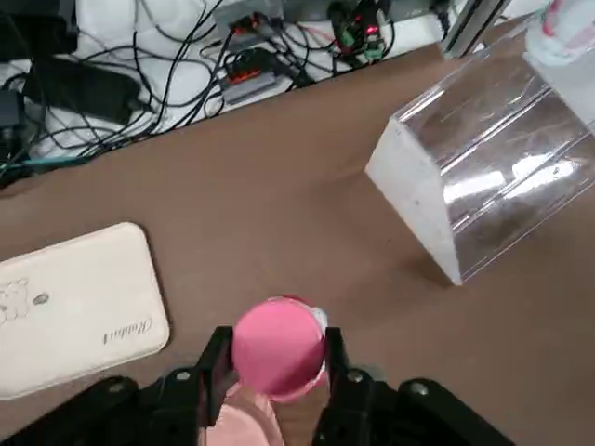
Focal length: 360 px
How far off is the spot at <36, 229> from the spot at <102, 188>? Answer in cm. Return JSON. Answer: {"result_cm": 13.4}
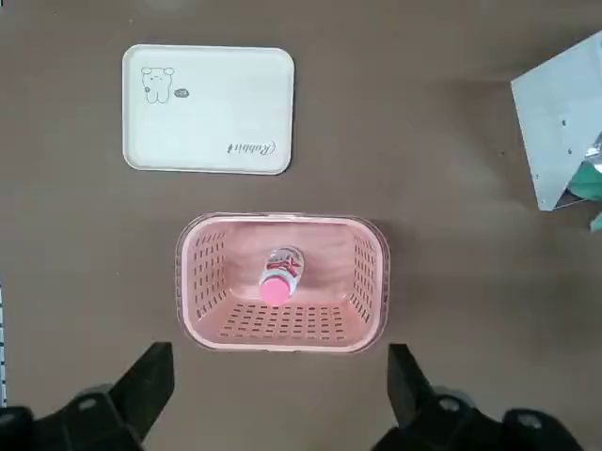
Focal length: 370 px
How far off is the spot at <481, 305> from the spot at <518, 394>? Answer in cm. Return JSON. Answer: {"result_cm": 19.1}
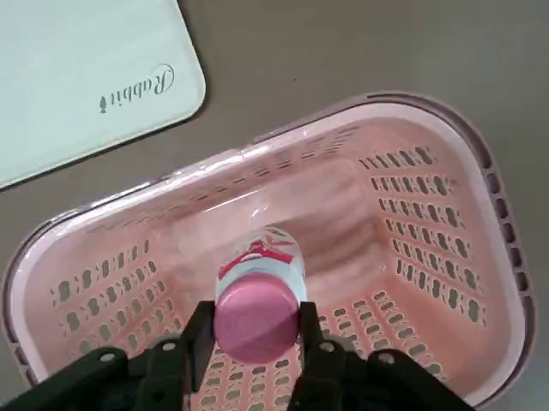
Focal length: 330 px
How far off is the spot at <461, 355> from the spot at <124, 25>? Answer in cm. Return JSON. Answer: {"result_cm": 41.4}
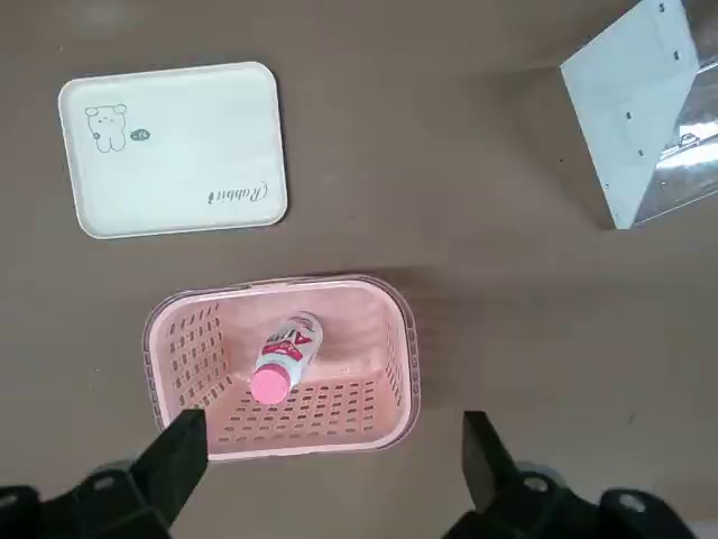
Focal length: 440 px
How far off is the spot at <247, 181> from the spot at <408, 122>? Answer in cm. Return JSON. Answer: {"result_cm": 24.0}
